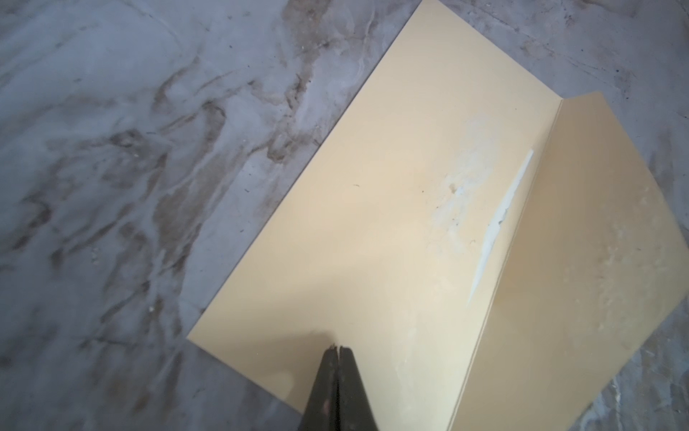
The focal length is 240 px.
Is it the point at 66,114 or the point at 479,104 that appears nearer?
the point at 66,114

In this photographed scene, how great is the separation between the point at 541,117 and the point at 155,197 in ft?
0.717

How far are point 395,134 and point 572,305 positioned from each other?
0.106 m

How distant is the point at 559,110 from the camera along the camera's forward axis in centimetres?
16.6

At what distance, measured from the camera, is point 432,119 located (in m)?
0.139

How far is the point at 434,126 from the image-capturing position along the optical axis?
0.138 metres

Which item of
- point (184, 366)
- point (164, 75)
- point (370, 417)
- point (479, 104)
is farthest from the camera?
point (479, 104)

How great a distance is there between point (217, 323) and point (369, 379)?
64mm

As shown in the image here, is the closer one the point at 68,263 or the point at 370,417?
the point at 370,417

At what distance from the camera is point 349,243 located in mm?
110

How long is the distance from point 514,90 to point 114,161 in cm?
22.0

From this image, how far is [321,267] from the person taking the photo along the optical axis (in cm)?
10.4

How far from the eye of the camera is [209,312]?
9.1 centimetres

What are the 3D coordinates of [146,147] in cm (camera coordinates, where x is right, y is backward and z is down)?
(-8.4, -10.2, -2.7)

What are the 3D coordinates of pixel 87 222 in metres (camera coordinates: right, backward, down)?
(-0.098, -0.090, 0.002)

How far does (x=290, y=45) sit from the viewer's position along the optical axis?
0.430 ft

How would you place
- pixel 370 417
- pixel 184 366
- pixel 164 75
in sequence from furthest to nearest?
pixel 164 75 > pixel 184 366 > pixel 370 417

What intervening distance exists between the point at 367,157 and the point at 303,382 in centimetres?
9.8

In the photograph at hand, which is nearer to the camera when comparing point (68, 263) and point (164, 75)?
point (68, 263)

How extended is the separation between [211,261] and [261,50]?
0.101 metres

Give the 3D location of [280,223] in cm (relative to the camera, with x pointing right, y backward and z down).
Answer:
(-2.8, -10.5, 0.4)

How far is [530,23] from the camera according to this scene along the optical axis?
0.601 ft

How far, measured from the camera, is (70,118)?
0.098 metres
